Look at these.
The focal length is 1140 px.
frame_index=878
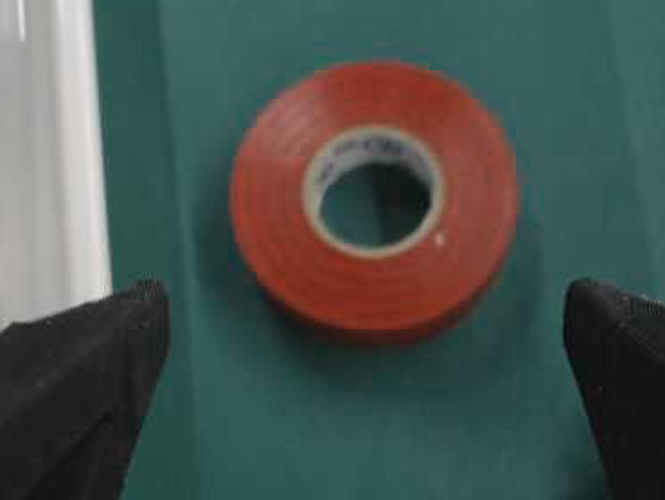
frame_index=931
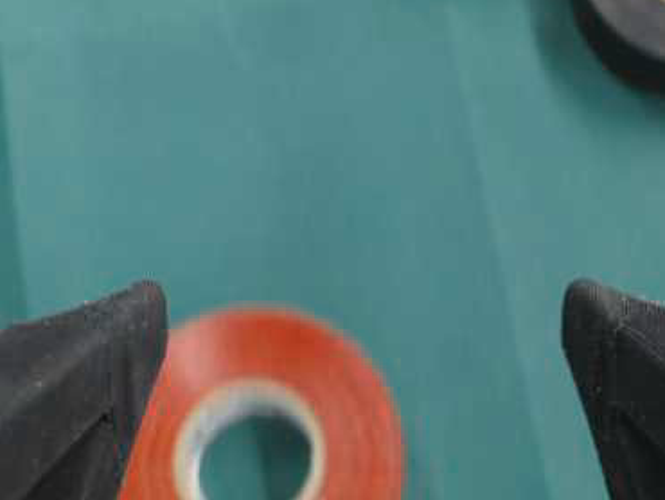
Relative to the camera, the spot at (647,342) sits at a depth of 12.9 centimetres.
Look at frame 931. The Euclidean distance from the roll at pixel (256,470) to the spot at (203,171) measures 8.6 centimetres.
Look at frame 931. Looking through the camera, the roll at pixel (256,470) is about 29.2 centimetres away.
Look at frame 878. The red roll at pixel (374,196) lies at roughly 31.2 centimetres from the camera.
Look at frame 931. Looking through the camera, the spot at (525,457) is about 29.0 centimetres away.
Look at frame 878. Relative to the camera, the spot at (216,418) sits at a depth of 29.4 centimetres.
